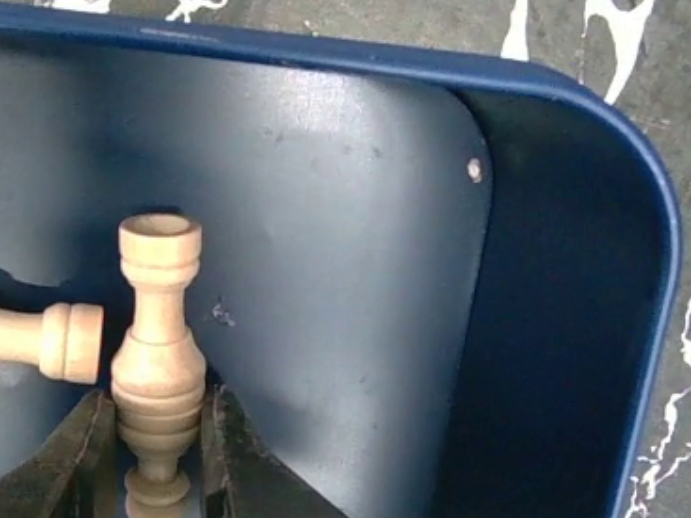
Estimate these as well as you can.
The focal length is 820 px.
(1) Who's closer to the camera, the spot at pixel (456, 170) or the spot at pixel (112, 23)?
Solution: I'd say the spot at pixel (112, 23).
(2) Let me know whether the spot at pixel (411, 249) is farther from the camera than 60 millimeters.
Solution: yep
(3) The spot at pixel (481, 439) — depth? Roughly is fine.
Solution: Somewhere near 145 millimeters.
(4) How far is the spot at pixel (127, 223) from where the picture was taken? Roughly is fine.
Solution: Around 130 millimeters.
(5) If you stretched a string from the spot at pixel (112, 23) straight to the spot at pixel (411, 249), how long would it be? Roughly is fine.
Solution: That's roughly 82 millimeters.
